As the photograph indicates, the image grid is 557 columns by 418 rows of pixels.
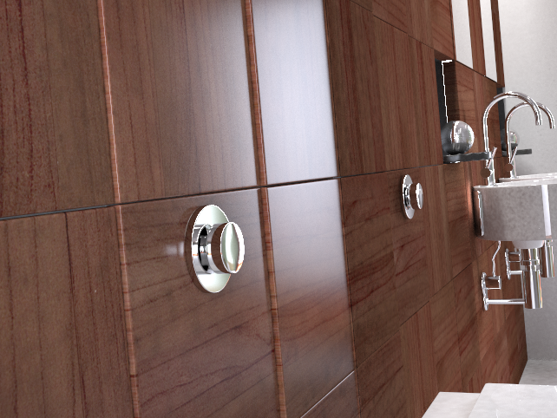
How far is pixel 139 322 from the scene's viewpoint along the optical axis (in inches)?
28.7

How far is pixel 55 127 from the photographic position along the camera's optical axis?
2.10 ft

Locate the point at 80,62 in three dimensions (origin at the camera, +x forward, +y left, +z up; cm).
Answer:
(67, 18, 13)

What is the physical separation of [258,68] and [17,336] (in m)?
0.53

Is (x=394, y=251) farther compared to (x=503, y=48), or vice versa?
(x=394, y=251)

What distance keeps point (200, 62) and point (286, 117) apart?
23 cm

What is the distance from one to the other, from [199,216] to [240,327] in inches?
6.6

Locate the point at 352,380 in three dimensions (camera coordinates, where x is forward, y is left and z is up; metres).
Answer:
(1.27, -0.12, -0.28)

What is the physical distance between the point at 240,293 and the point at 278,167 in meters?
0.20

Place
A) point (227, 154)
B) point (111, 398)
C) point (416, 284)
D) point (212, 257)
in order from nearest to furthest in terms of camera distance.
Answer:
point (111, 398)
point (212, 257)
point (227, 154)
point (416, 284)

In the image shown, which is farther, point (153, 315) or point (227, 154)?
point (227, 154)

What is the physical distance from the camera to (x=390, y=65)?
4.00 ft

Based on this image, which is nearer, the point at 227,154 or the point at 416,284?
the point at 227,154

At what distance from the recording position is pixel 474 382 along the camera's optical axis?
1.21 meters

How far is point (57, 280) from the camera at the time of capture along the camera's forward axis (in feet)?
2.07

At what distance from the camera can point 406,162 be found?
1.22 meters

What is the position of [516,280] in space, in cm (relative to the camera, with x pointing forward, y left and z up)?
(117, -36, -11)

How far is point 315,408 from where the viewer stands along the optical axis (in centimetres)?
111

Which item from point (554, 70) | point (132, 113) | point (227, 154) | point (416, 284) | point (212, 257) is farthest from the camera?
point (416, 284)

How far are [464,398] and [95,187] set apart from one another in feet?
2.51

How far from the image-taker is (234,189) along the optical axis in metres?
0.93

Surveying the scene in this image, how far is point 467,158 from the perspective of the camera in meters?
1.18

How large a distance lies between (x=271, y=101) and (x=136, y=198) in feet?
1.13
